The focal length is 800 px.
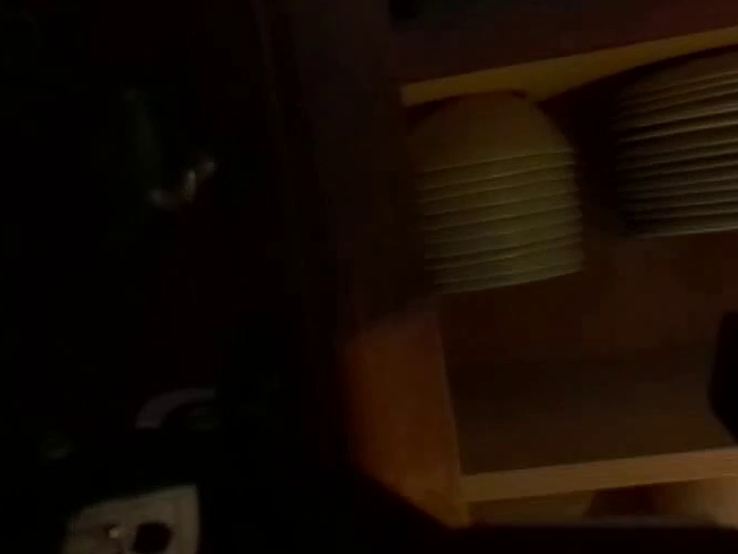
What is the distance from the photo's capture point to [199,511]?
11.4 centimetres

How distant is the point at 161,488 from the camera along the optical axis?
112 mm

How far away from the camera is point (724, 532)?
9.8 centimetres

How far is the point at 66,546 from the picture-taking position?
0.091 metres

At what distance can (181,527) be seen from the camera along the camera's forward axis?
0.117 meters

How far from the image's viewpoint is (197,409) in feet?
0.382

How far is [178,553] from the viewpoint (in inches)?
4.64
